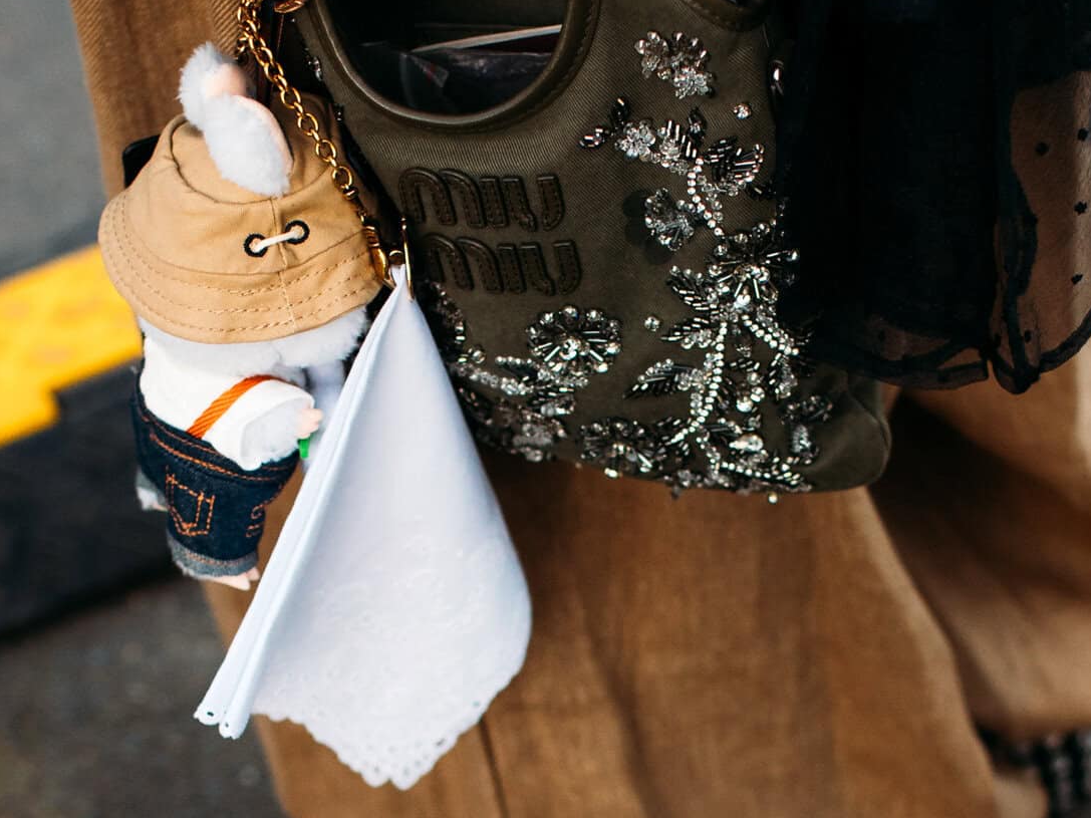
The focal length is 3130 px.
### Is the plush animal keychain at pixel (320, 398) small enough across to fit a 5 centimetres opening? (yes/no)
no

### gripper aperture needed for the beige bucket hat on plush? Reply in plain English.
It measures about 8.5 centimetres.

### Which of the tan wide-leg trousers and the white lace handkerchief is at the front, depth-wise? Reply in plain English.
The white lace handkerchief, by the look of it.

